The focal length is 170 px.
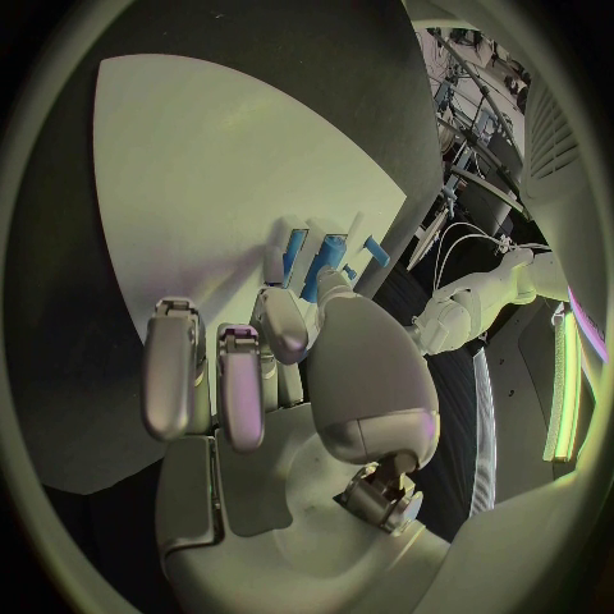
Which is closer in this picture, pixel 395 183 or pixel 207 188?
pixel 207 188

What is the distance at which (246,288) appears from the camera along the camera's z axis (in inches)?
5.54

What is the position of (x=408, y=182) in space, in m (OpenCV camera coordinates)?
(0.190, -0.178, 0.242)

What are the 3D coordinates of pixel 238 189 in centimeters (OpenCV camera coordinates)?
(-3.6, -5.3, 8.5)

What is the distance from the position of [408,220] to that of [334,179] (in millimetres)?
381

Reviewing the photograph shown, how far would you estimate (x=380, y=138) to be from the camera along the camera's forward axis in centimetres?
13.4

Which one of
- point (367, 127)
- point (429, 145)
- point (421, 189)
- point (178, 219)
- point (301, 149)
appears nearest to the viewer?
point (178, 219)

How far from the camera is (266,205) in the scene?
0.105 meters

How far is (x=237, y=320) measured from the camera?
6.20 inches

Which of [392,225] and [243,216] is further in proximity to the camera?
[392,225]

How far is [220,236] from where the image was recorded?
0.095 metres

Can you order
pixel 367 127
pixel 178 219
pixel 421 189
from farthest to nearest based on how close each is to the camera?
1. pixel 421 189
2. pixel 367 127
3. pixel 178 219

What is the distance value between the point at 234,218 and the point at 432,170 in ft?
1.528

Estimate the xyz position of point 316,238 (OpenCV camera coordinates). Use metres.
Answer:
(0.012, -0.046, 0.140)

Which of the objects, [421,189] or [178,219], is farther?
[421,189]

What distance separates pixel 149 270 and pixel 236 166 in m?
0.066

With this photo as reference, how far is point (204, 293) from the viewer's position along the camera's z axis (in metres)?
0.111

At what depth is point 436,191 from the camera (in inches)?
17.18

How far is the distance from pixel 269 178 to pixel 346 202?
0.315 feet

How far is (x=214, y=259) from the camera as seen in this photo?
0.102 m

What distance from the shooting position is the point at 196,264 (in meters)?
0.094

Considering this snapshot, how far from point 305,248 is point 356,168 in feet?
0.268
